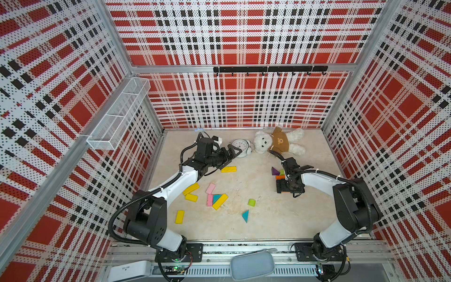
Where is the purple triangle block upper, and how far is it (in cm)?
(274, 172), 98.2 cm
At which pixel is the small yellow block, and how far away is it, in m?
(191, 197), 0.907 m
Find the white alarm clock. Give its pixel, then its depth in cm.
(244, 145), 109.0 cm
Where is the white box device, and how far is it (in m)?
(125, 271), 0.651 m
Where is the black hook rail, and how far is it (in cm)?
(309, 69), 89.3 cm
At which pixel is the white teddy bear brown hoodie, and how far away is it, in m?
(280, 141), 1.063 m
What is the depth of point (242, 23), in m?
0.769
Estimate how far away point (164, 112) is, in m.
1.158
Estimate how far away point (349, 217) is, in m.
0.463
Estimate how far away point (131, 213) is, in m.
0.449
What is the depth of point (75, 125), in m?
0.611
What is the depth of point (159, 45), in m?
0.839
